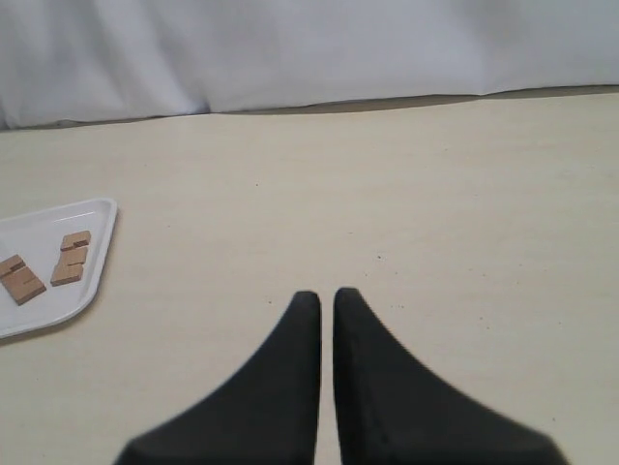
far object the point at 402,241 vs the point at 44,430 - the point at 402,241
the point at 239,207 range from camera - 20.2 inches
nearer to lens (the tray near 60,304 / the point at 38,222) - the tray near 60,304
dist the point at 44,430 to the tray near 60,304 - 4.9 inches
